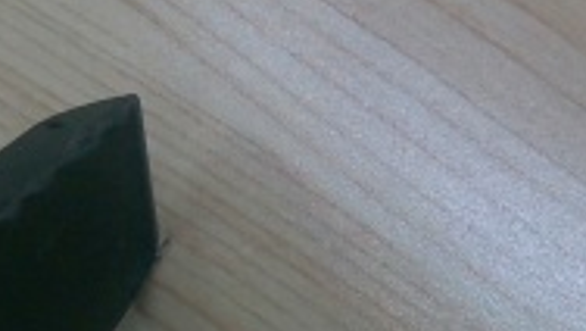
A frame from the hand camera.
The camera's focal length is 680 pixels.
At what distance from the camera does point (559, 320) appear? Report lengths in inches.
Close to 3.6 inches.
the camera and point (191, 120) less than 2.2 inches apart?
No
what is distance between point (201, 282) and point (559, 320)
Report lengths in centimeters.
5.0 centimeters or so.
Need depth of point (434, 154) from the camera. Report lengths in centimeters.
Depth: 10.1 centimeters.
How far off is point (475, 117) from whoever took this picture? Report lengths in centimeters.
Point (475, 117) sits about 10.2 centimeters away.
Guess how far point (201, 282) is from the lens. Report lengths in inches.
Close to 4.0 inches.
